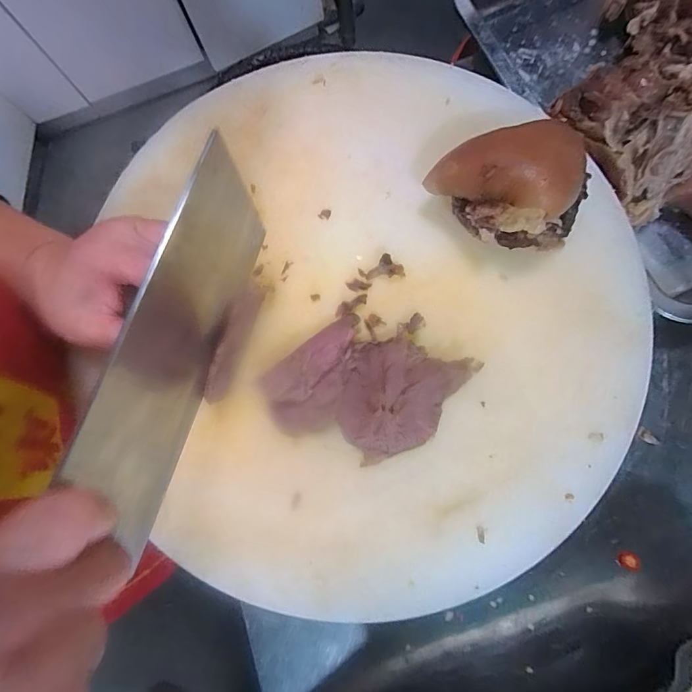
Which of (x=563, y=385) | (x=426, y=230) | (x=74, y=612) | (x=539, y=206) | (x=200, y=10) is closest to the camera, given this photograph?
(x=74, y=612)

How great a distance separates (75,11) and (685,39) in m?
1.407

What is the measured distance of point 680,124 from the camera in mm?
266

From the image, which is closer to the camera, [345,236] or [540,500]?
[540,500]

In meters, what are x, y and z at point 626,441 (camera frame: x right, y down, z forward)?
(0.169, 0.057, 0.235)

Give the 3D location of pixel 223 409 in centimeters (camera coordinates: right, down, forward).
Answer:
(-7.7, 4.0, 24.7)

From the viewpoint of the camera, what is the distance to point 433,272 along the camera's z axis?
0.263 metres

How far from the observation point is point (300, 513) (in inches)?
9.28

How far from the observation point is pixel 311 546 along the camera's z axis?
231mm

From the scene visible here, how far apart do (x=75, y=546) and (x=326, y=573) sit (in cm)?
14.4

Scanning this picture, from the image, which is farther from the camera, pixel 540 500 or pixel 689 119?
pixel 689 119

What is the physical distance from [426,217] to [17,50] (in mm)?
1476

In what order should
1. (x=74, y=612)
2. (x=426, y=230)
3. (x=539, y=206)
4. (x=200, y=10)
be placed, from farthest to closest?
(x=200, y=10) → (x=426, y=230) → (x=539, y=206) → (x=74, y=612)

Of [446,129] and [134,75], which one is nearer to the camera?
[446,129]

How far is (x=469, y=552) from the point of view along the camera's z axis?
227 mm

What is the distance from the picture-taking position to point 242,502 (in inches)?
9.42

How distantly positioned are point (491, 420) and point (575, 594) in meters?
0.168

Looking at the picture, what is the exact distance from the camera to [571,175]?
0.209 m

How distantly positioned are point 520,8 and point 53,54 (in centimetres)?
135.2

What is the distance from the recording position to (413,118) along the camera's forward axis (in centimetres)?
28.2

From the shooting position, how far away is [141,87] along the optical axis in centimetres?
127.0

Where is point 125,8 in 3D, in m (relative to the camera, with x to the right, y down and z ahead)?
(-0.608, -0.930, 1.078)

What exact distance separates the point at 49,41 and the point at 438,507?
1.553 meters
